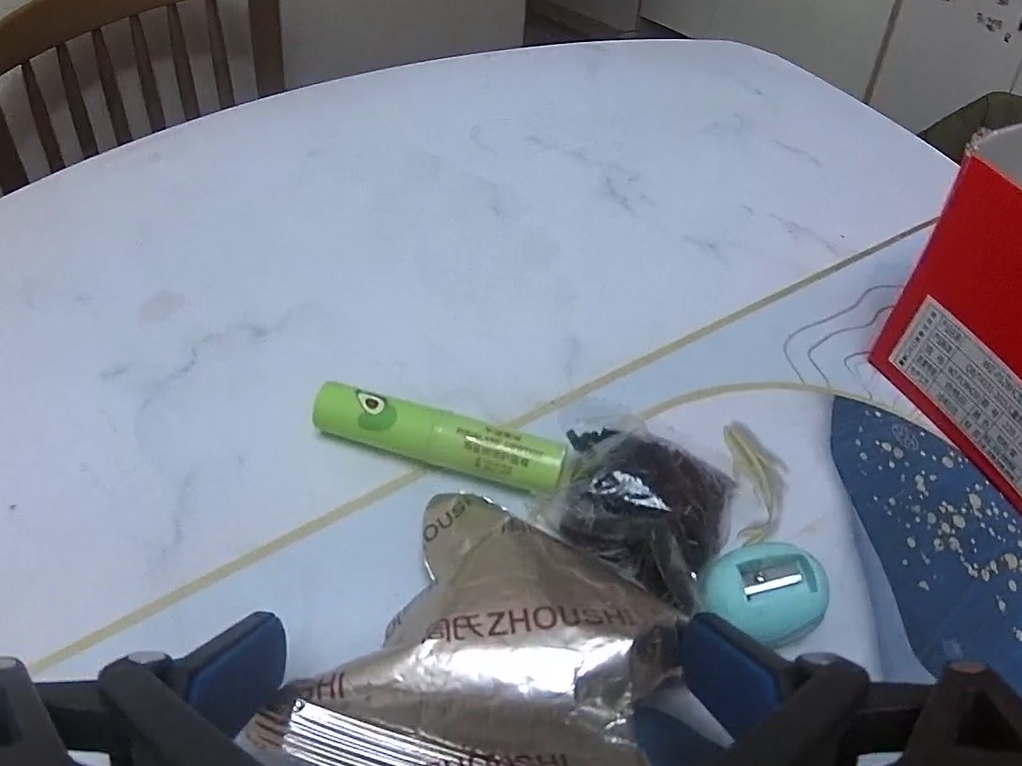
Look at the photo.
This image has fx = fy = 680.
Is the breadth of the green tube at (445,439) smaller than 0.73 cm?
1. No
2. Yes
1.
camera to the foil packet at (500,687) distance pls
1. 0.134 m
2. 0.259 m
1.
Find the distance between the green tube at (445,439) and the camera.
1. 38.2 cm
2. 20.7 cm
2.
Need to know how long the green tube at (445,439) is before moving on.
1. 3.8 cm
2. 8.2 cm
2.
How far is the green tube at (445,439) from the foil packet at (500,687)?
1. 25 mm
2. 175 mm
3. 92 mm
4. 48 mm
3.
